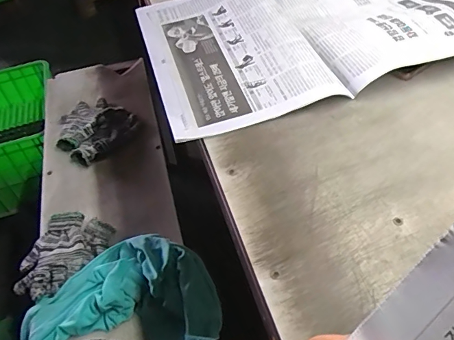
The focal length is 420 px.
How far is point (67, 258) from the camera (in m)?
0.847
